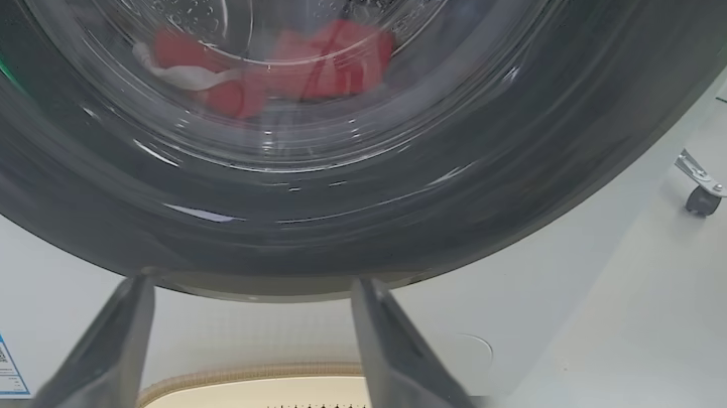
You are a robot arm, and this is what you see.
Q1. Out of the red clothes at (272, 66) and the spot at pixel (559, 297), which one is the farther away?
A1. The spot at pixel (559, 297)

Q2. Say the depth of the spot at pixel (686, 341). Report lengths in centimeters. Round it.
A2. 72 cm

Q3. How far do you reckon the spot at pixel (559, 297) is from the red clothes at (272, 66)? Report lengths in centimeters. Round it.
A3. 30 cm

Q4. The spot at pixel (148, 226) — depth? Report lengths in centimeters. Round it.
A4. 27 cm

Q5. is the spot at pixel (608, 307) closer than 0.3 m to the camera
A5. Nope

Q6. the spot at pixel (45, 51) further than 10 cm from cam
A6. Yep

